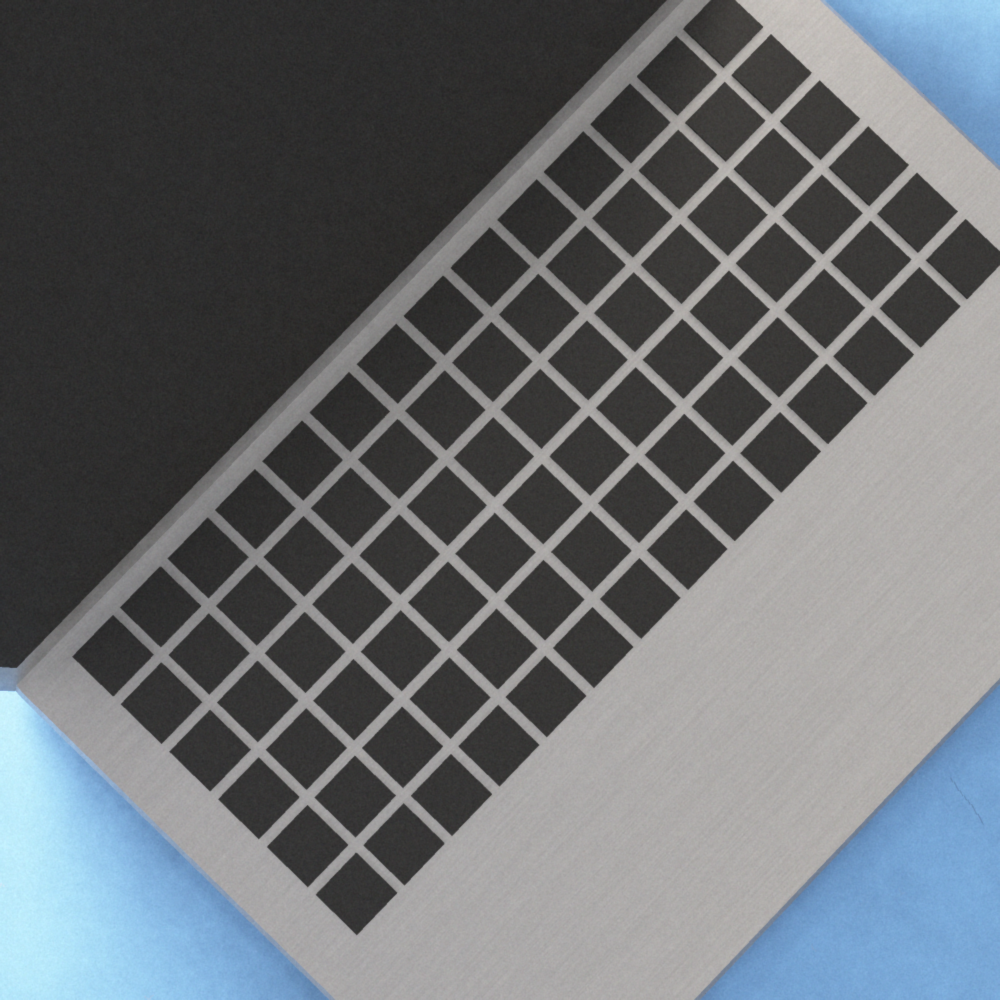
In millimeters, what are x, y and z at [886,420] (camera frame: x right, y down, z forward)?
(109, -22, 324)

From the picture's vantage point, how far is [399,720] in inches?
12.61

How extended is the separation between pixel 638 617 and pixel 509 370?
78 mm

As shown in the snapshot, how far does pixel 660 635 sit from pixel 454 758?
6.7 cm

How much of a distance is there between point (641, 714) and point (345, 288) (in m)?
0.14

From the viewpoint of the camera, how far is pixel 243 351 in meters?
0.28

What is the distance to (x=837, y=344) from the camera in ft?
1.06

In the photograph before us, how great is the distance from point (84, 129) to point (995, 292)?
0.25 m

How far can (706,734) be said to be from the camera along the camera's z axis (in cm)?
32.1

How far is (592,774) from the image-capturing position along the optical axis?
0.32 m

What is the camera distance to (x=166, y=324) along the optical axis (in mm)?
250

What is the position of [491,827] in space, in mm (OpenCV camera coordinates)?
(-2, 91, 321)

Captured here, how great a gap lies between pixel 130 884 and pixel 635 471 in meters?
0.19

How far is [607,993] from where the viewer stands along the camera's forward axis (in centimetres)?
31.9

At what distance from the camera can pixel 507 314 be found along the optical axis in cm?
32.3

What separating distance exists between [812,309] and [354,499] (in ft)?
0.46

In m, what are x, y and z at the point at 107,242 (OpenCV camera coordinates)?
(-0.074, -0.049, 0.217)

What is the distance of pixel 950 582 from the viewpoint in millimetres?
322
